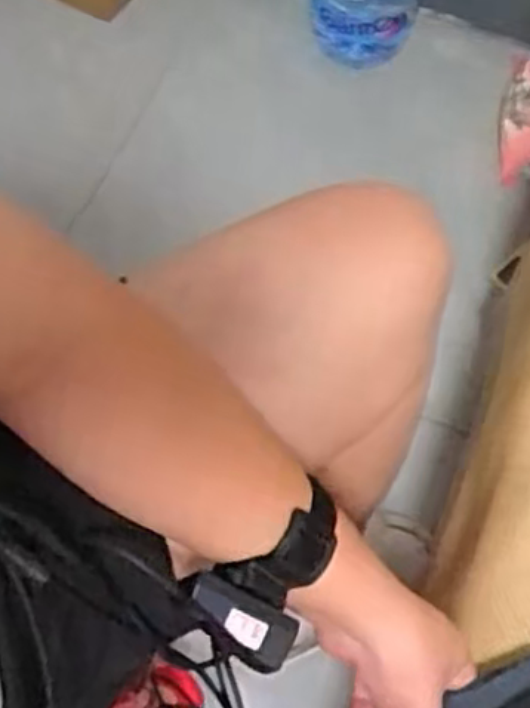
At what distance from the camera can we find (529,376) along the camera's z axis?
29.36 inches

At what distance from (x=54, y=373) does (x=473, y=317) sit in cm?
82.7

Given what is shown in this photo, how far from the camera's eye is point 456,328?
121.3 centimetres

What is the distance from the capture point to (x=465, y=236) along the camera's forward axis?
4.055 ft

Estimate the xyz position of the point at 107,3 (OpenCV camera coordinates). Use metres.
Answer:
(-0.231, -0.514, 1.325)

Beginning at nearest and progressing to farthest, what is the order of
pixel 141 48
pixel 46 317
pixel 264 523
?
pixel 46 317
pixel 264 523
pixel 141 48

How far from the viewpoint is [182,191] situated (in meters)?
1.391

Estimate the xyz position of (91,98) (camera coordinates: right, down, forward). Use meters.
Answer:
(-0.263, -0.387, 1.378)

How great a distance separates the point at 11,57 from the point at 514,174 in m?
0.769

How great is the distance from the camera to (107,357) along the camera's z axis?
471mm

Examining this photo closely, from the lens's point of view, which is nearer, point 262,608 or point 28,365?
point 28,365

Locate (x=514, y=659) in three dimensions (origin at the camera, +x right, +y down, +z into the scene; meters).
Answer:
(0.172, 0.209, 0.635)

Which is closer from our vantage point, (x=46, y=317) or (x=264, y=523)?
(x=46, y=317)

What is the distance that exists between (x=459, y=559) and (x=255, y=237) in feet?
1.044

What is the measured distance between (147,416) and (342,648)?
19.8 cm

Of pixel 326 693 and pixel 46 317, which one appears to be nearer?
pixel 46 317

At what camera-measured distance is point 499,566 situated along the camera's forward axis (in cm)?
67.7

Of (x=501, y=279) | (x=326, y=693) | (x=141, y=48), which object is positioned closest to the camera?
(x=326, y=693)

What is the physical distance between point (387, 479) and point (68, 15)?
948mm

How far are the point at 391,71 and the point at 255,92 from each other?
20.7cm

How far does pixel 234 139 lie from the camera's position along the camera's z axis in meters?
1.340

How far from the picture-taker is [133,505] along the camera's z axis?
0.520 metres

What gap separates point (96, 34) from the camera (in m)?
1.356
